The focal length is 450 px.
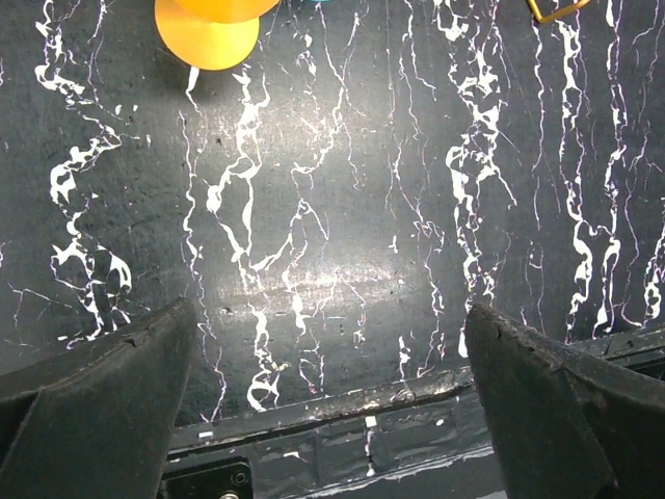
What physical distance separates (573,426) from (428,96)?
35.9 cm

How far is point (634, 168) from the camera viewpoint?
18.82 inches

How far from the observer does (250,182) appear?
361 millimetres

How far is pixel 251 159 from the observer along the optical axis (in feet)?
1.18

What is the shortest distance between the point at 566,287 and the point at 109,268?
0.44 metres

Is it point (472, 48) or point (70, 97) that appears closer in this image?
point (70, 97)

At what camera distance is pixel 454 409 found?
0.45m

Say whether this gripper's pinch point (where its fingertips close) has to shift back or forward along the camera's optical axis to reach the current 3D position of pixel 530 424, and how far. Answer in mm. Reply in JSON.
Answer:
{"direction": "back", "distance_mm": 50}

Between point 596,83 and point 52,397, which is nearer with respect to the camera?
point 52,397

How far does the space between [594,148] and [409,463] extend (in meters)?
0.37

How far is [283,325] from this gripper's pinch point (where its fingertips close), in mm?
242

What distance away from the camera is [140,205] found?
13.33 inches

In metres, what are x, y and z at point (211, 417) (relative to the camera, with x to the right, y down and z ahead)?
(-0.101, 0.141, 0.375)

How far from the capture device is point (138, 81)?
1.076ft

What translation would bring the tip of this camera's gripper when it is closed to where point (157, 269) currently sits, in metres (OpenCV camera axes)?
(-0.134, -0.003, 0.199)

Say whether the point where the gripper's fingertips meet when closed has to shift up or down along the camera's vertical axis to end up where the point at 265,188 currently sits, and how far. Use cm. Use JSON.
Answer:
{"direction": "up", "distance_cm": 6.8}

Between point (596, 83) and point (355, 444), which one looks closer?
point (355, 444)

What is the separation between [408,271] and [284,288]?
11.6 cm

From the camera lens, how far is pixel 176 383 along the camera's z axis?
5.13 inches

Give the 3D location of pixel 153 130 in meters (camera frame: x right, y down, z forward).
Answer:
(-0.133, -0.088, 0.335)

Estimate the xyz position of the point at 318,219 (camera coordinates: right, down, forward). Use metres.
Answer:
(-0.012, -0.025, 0.381)

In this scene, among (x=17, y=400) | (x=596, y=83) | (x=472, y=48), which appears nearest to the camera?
(x=17, y=400)

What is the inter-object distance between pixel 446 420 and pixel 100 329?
33.0 cm

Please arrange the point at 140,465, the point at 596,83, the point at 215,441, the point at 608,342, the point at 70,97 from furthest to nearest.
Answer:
the point at 608,342, the point at 596,83, the point at 215,441, the point at 70,97, the point at 140,465

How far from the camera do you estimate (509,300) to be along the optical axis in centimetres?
45.0

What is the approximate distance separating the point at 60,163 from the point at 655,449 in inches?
14.29

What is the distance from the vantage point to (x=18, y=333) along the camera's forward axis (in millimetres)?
325
